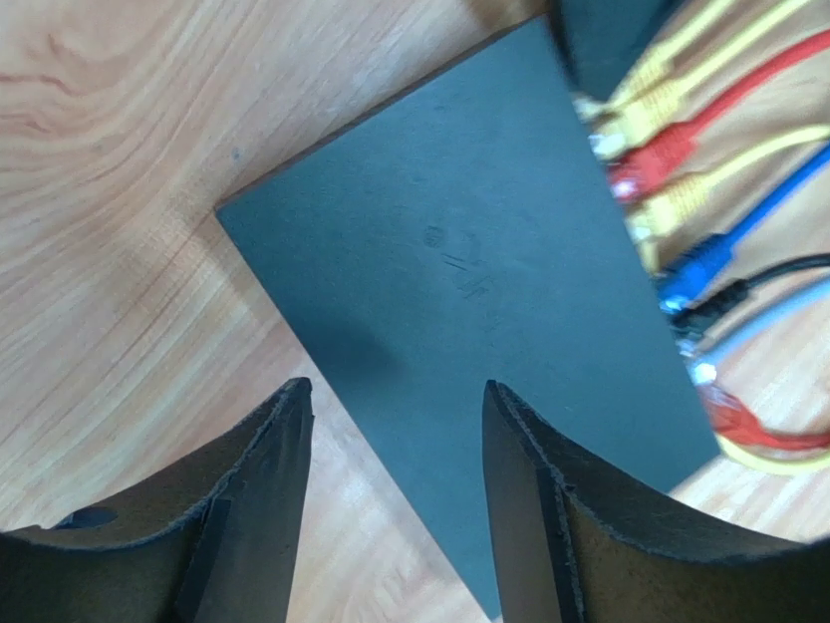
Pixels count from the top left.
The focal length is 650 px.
**Question:** Please say if the switch is on the left or right of the tool. Reply in plain English.
**Answer:** For the switch, it's right.

**Question:** Would the hand remain short of the switch following a 2 cm forward move along its axis? Return a boolean.
**Answer:** True

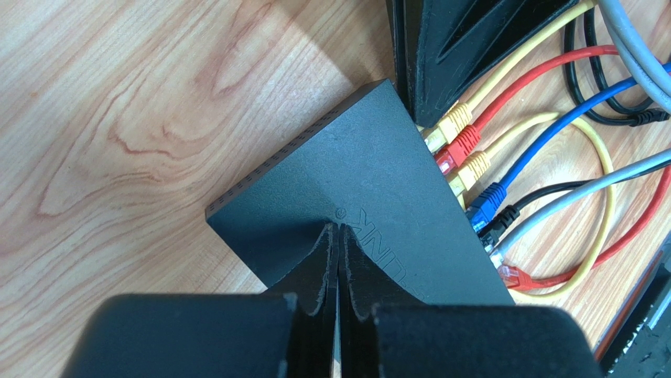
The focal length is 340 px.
**Question:** Would the hand remain short of the switch at (354, 174) following a 5 cm forward move along its axis? Return a boolean.
**Answer:** False

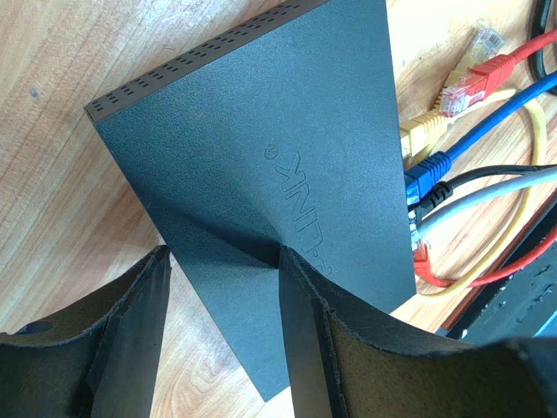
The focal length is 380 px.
**Question:** Would the hand remain short of the switch at (250, 134) following a 2.7 cm forward move along its axis? Return a boolean.
**Answer:** False

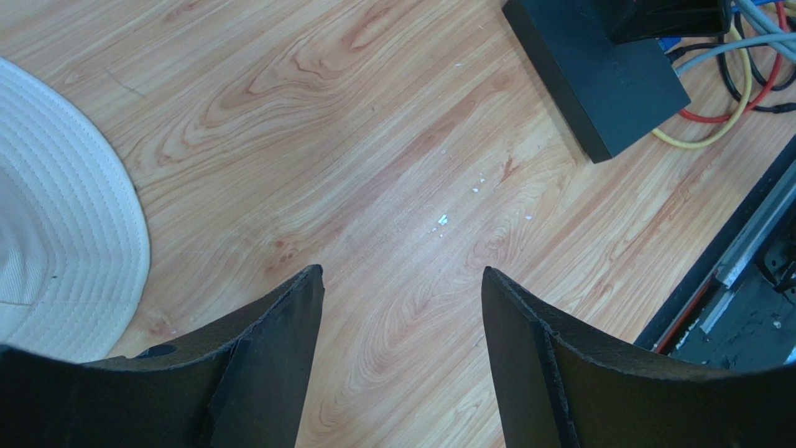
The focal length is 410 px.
**Question:** Would the hand remain short of the cream stitched hat at (56, 224) following a 10 cm forward move along its axis? Return a boolean.
**Answer:** False

